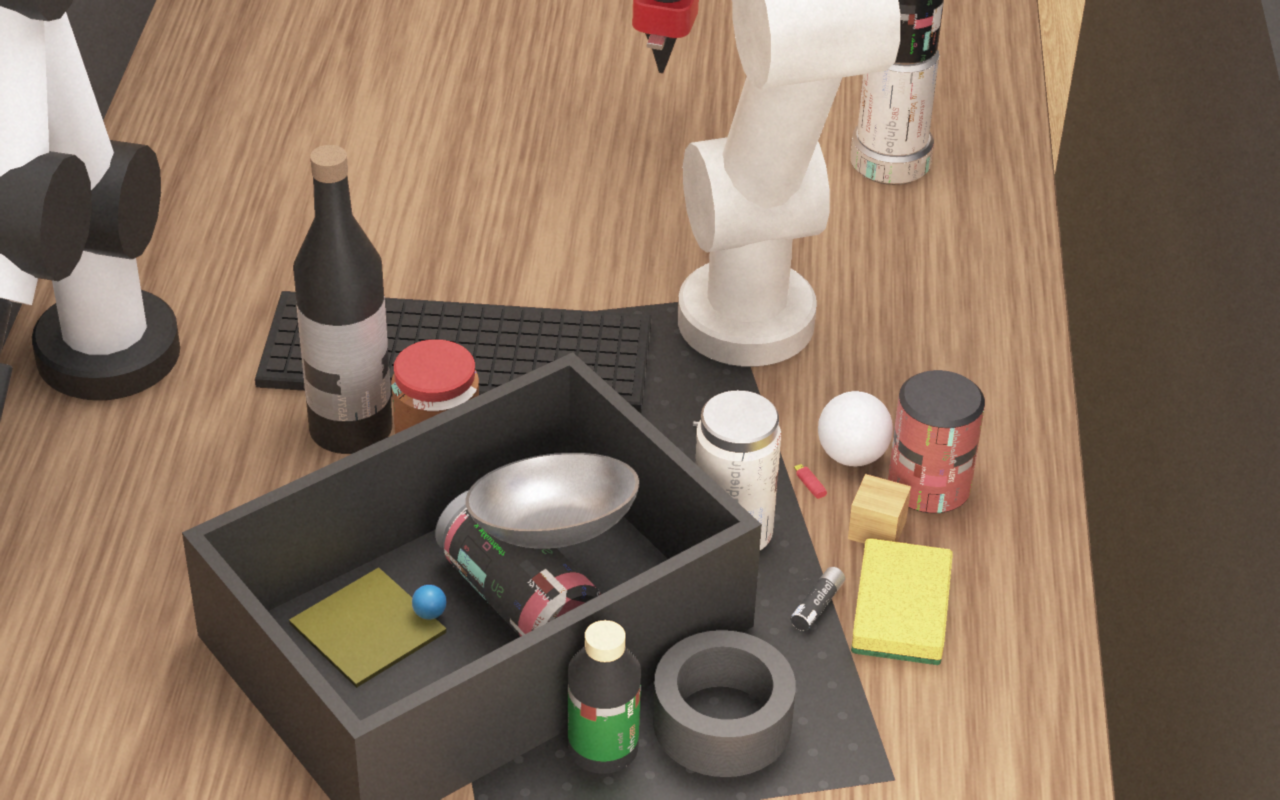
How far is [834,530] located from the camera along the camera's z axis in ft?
6.592

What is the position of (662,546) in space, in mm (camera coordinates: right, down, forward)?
(19, 126, 1973)

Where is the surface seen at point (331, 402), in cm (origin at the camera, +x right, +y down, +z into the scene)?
(-27.2, 0.2, 202.8)

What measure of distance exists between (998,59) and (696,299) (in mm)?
592

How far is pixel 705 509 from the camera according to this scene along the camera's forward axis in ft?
6.179

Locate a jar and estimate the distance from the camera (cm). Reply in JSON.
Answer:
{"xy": [742, 452], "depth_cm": 189.6}

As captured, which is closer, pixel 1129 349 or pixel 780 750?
pixel 780 750

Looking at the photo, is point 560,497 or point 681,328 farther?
point 681,328

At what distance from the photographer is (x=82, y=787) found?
1780 mm

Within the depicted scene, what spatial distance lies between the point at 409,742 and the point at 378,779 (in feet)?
0.119

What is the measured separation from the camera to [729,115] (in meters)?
2.480

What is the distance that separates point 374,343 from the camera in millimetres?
2001

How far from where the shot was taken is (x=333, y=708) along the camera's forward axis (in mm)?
1688

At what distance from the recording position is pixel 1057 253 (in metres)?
2.311

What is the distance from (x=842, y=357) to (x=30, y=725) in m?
0.821

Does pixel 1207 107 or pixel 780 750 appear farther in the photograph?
pixel 1207 107

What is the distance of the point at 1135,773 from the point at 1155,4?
2.775 feet

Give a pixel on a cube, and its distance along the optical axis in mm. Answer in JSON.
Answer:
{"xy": [879, 510], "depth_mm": 1970}

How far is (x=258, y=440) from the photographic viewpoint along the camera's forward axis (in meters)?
2.079
